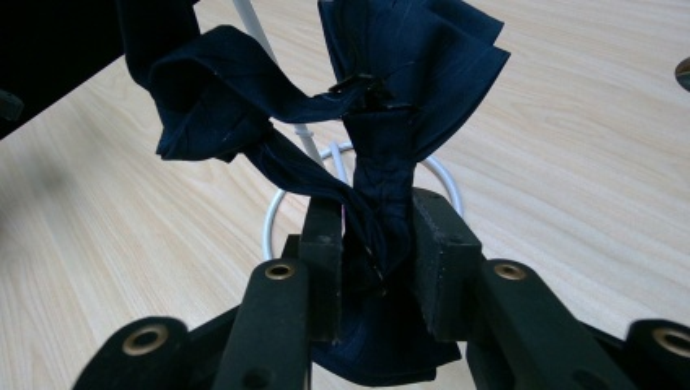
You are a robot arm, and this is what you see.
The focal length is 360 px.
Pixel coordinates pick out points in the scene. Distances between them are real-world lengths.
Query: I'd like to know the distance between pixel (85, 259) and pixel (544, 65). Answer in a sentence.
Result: The distance from pixel (85, 259) to pixel (544, 65) is 39.9 centimetres.
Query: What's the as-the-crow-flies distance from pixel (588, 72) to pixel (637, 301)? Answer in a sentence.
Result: In the real scene, pixel (588, 72) and pixel (637, 301) are separated by 17.2 centimetres, point to point.
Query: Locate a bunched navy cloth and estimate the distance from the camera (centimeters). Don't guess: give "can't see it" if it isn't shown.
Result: (391, 73), 9.0 centimetres
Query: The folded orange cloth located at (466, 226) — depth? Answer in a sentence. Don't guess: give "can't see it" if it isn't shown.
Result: can't see it
